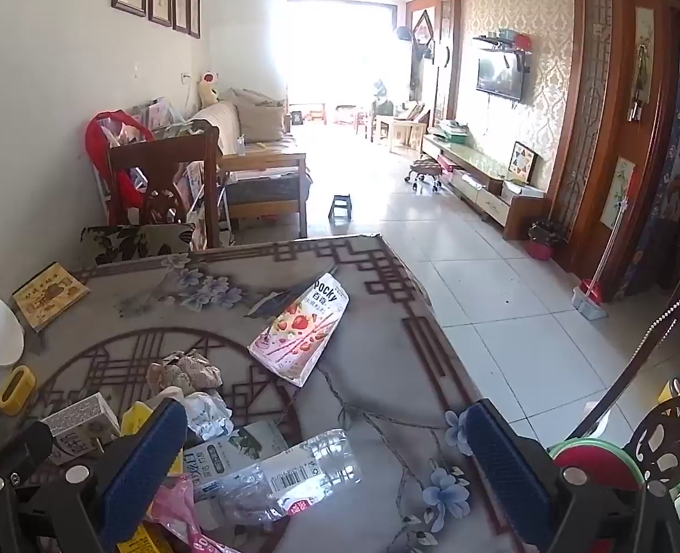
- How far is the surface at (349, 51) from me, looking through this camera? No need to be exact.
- That's 434 centimetres.
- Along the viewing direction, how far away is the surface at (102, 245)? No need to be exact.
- Roughly 79 centimetres.
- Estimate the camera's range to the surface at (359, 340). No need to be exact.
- Looks like 50 centimetres.
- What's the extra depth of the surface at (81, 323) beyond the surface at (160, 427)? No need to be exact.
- The gap is 41 centimetres.
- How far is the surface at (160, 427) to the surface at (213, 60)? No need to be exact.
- Best guess: 396 centimetres.
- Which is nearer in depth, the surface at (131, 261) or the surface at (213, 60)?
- The surface at (131, 261) is closer.
